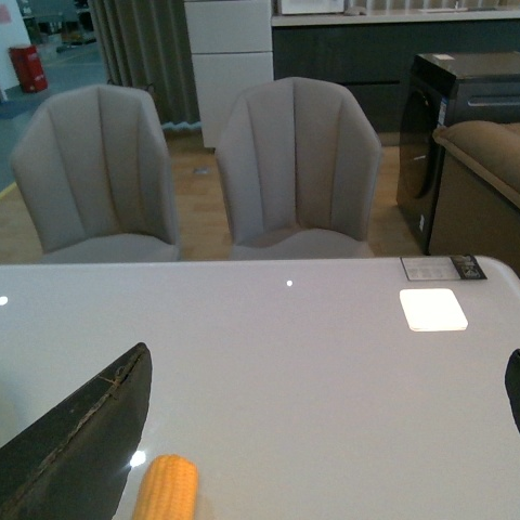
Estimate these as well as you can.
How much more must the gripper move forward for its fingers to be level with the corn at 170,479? 0.160 meters
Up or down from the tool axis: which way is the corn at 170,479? down
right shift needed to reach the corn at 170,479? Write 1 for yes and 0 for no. 0
